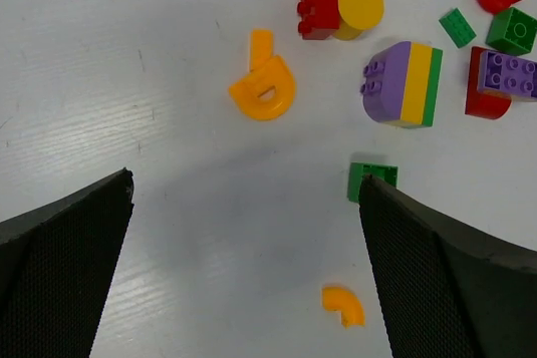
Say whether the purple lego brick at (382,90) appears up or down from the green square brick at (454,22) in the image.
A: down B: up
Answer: A: down
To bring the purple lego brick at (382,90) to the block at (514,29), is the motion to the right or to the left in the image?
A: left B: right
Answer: B: right
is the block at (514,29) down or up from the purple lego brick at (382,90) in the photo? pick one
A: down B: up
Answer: B: up
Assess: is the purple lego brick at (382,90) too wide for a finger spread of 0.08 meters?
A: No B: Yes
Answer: A: No
